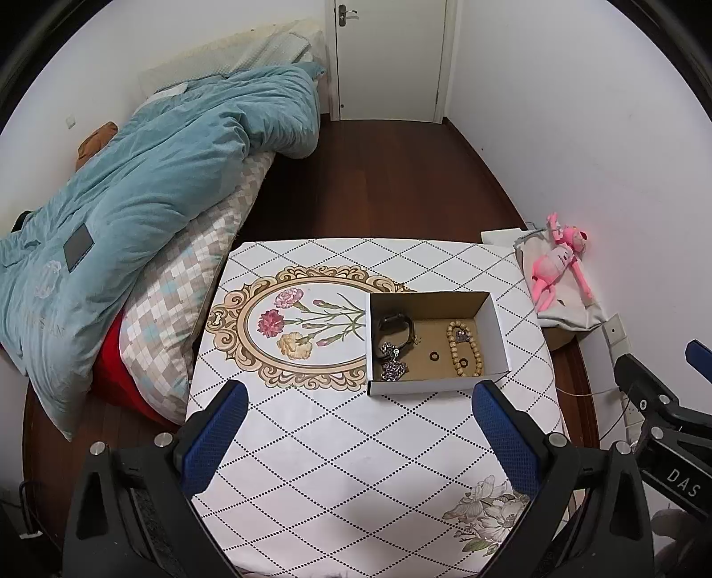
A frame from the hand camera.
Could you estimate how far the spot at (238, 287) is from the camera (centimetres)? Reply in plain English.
In this image, the depth of the spot at (238, 287) is roughly 44.2cm.
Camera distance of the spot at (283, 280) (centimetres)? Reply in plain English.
By my estimate, the spot at (283, 280) is 44.9cm from the camera.
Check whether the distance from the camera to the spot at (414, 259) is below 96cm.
yes
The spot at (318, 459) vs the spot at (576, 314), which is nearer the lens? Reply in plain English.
Of the spot at (576, 314) and the spot at (318, 459), the one nearer the lens is the spot at (318, 459).
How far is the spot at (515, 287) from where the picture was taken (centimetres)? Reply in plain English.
The camera sees the spot at (515, 287) at a depth of 43.8cm.
